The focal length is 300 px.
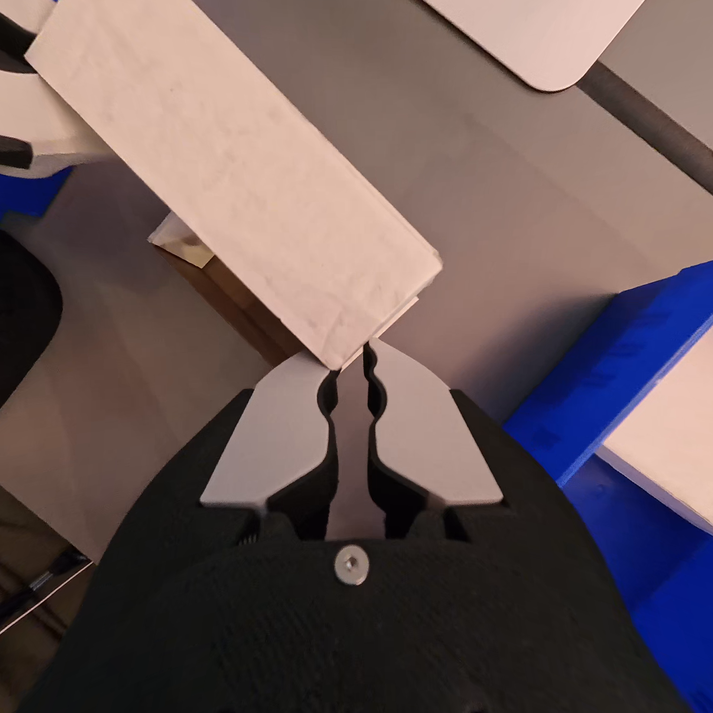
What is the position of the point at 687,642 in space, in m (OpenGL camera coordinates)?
(0.238, -0.206, -0.215)

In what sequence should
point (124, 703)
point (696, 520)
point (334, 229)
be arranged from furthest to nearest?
point (696, 520) → point (334, 229) → point (124, 703)

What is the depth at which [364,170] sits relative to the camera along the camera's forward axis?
0.244m

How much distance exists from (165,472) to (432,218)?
0.246m

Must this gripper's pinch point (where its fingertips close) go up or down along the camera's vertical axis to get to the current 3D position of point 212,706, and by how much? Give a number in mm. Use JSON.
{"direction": "down", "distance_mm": 50}

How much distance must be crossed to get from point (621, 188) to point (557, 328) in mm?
117

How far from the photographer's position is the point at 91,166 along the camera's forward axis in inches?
10.10

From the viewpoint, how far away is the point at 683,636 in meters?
0.219

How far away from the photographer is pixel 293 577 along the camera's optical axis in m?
0.049

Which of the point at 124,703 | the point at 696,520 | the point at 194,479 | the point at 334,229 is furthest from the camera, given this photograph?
the point at 696,520

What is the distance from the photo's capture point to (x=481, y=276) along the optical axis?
0.244m

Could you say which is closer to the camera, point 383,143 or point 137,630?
point 137,630

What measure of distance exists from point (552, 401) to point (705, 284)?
0.099 metres

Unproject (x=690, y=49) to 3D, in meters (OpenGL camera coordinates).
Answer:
(0.250, 0.230, -0.224)

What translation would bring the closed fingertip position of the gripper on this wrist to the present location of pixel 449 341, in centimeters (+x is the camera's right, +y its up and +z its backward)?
(7.9, 0.6, -10.4)

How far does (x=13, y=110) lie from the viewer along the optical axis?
0.323 feet

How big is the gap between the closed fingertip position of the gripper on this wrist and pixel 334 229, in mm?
60

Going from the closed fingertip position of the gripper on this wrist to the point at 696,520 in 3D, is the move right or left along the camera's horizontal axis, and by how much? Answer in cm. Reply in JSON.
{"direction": "right", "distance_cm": 24.6}

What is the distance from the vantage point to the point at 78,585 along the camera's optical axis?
29.7 centimetres

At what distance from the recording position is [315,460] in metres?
0.073

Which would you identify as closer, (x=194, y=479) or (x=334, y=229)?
(x=194, y=479)

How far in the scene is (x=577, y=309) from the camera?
0.241 metres

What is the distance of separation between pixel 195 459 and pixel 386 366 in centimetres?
6.4

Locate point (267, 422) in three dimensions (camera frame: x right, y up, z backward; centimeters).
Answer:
(-2.5, -1.8, -8.4)

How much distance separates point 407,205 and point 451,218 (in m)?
0.037

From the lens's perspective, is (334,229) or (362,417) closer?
(334,229)

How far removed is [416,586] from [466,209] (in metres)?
0.260
